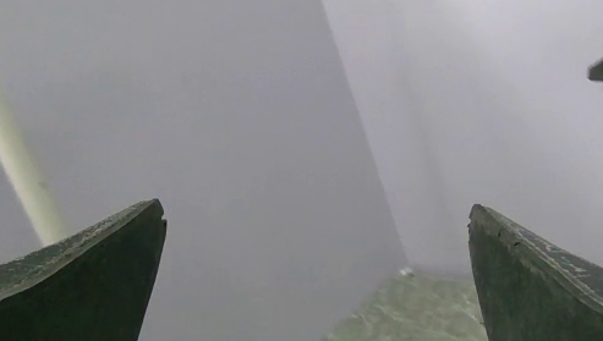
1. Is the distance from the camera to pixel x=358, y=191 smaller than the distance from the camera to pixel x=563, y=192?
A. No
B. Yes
A
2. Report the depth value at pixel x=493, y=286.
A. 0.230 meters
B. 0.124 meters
B
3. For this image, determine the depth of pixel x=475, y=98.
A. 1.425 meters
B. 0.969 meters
B
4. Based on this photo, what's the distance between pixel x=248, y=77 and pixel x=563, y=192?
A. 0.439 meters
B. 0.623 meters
B
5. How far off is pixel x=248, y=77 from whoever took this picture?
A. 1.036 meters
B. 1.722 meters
A
